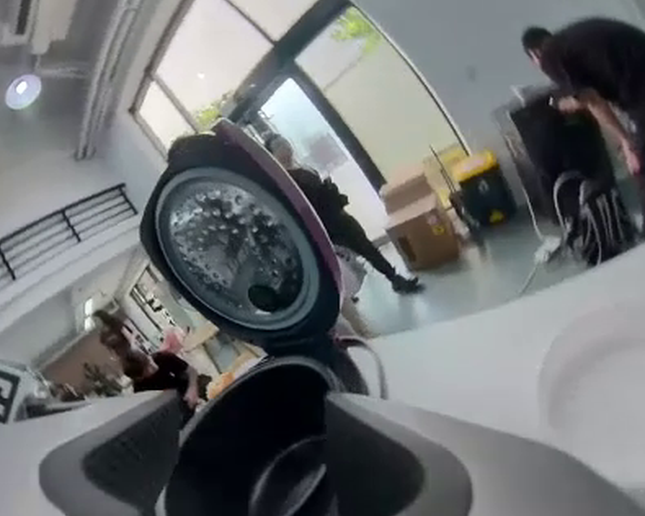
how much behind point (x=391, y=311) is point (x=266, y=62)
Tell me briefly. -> Around 0.42 m, I think.
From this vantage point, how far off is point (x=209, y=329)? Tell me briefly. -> The camera is 1.72 m from point (x=209, y=329).
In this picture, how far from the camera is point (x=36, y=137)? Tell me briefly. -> Somewhere near 2.35 m.
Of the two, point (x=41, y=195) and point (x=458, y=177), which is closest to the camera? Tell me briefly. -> Point (x=458, y=177) is closer.
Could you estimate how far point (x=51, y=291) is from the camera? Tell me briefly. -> Roughly 2.09 m from the viewpoint.
